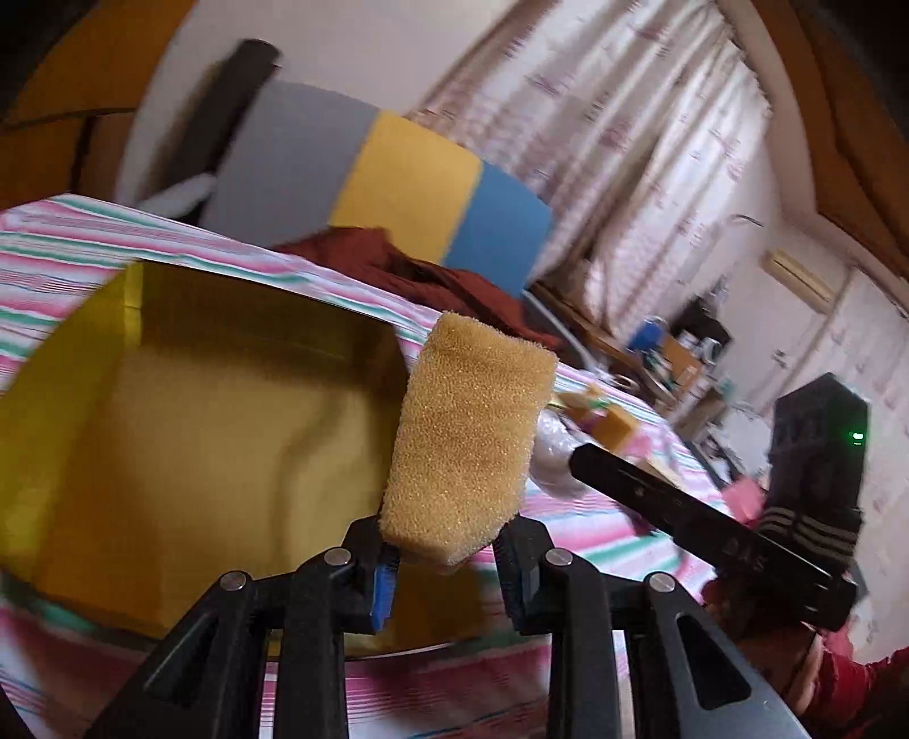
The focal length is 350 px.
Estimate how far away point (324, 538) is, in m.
0.181
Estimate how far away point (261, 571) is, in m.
0.146
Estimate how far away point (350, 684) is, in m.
0.120
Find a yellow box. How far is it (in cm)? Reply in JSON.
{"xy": [170, 409], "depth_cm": 17.9}
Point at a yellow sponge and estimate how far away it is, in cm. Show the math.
Pixel: (471, 432)
Edges: (431, 559), (496, 330)
Span in pixels = sqrt((496 - 431)^2 + (559 - 330)^2) = 238 px
Physical span: about 6.1 cm
Distance = focal length * physical span / span in pixels = 350 * 6.1 / 238 = 9.0 cm
